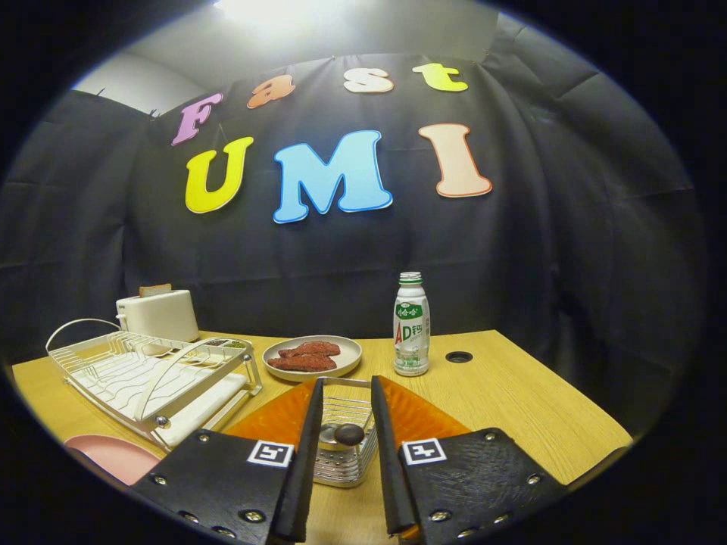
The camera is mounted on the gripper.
Of the table at pixel column 525, row 400 and pixel column 400, row 203, the one farther from the camera is pixel column 400, row 203.
In camera coordinates, pixel column 205, row 209 has a depth of 27 inches.
Pixel column 241, row 377 appears at a camera distance of 13 inches.
